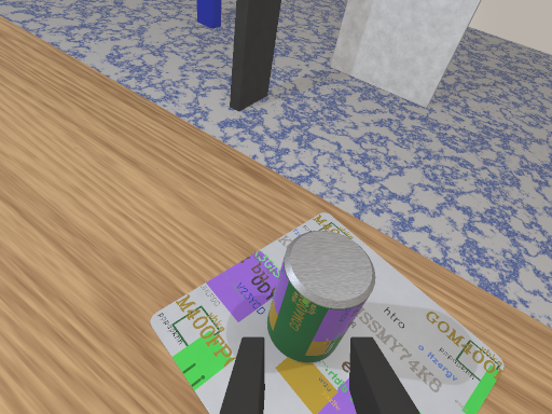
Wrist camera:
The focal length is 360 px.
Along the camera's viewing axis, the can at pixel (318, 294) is 0.257 meters out.
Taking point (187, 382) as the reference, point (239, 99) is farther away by 1.592 meters.
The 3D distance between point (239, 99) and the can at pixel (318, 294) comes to 1.775 meters.
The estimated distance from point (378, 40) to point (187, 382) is 2.423 meters.
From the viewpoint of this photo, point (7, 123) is 0.509 meters away.
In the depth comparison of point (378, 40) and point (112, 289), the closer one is point (112, 289).
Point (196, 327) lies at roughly 0.340 meters from the camera.
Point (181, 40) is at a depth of 2.498 meters.
